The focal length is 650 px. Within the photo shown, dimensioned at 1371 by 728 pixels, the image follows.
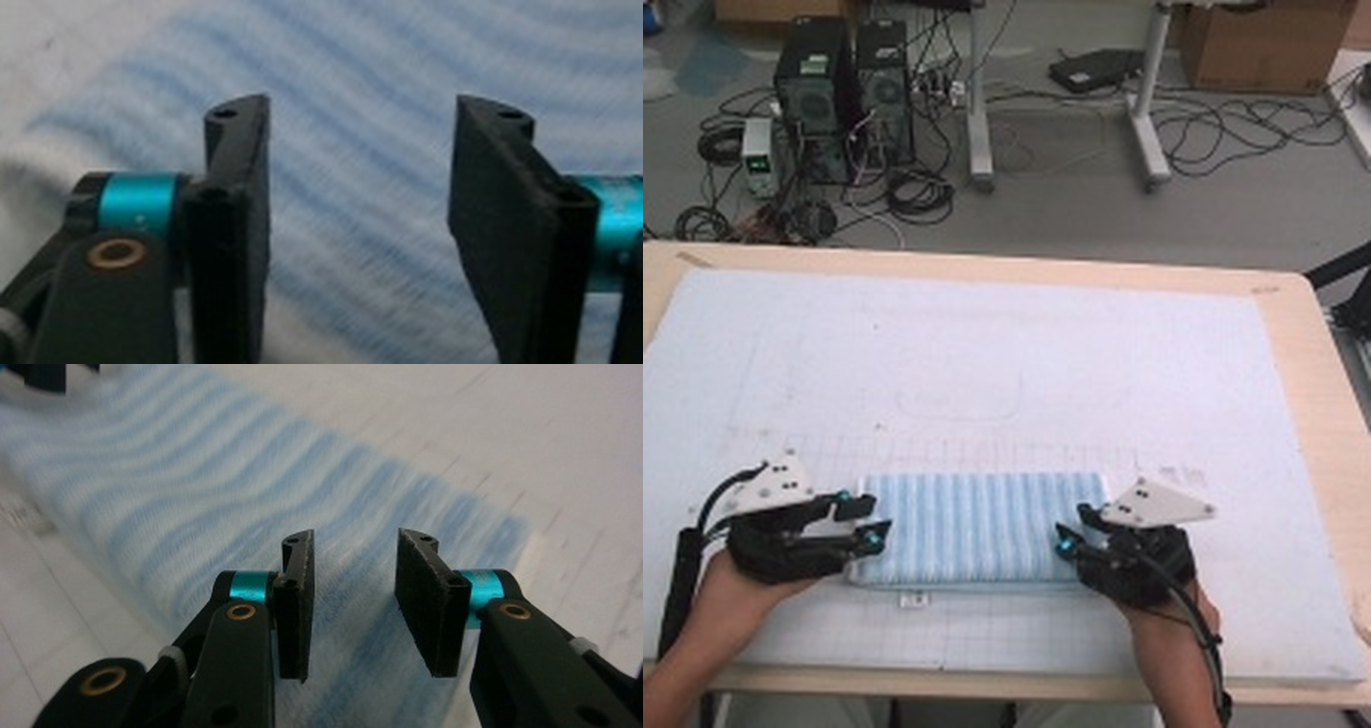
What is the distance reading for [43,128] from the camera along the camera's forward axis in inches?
5.39

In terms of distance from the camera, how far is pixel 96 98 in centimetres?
14.2

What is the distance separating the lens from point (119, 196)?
3.15 inches

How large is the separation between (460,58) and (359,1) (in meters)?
0.035

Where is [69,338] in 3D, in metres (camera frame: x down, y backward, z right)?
(0.014, -0.057, -0.022)

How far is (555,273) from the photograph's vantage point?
76 mm

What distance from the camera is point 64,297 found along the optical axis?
0.203 feet

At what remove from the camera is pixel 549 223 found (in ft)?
0.244

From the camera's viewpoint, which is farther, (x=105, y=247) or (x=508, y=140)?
(x=508, y=140)

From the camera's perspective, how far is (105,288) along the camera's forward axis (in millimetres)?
63

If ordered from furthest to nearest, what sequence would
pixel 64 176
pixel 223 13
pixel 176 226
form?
pixel 223 13 → pixel 64 176 → pixel 176 226

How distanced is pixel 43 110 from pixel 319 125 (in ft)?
0.220

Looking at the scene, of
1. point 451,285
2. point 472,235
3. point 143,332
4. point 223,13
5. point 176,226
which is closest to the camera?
point 143,332

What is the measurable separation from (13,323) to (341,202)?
93 mm

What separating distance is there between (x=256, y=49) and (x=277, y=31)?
0.034 ft

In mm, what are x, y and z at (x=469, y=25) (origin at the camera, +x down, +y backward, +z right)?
(-48, -194, 45)

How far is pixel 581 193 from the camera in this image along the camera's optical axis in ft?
0.250

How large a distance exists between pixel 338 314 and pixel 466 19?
4.20 inches

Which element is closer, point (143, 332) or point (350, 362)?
point (143, 332)

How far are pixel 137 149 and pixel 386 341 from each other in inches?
2.52

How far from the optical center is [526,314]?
8.0 cm

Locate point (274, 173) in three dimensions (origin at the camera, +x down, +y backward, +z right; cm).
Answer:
(-0.2, -15.1, -1.1)

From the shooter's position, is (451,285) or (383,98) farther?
(383,98)
